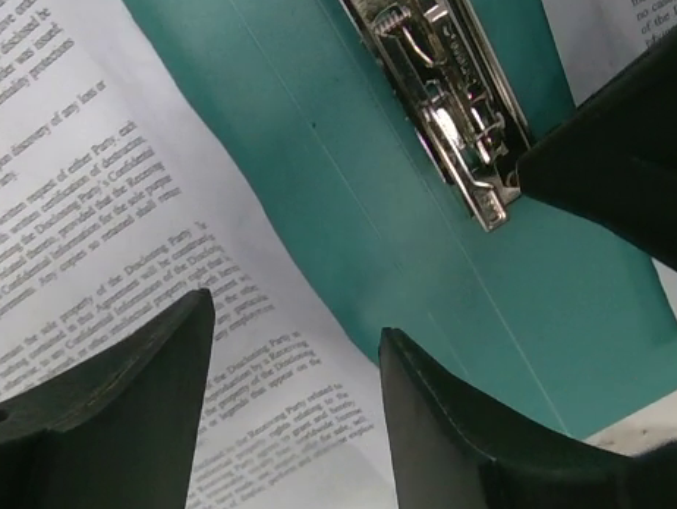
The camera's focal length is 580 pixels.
the spot at pixel (424, 387) further from lens than the spot at pixel (52, 145)
Answer:
no
What's the depth to the spot at pixel (27, 157) (millimetres)? Reply in plain English.
Answer:
Looks like 159 mm.
How much is the distance from the spot at pixel (529, 440) to the spot at pixel (425, 60) (millimetres)? Reply in plain English.
Answer:
Looks like 115 mm.
Work out how far the spot at pixel (425, 60) is from the camera's viewpoint. Measure in millimetres. Reply in plain English.
Answer:
Around 162 mm.
Guess how far the spot at pixel (173, 222) is from the lens. Measure in millimetres. Reply in plain English.
Answer:
The depth is 171 mm.
Tell me the distance from the camera to the spot at pixel (529, 440). Measure in millimetres. Reply in plain English.
Answer:
It's about 78 mm away.
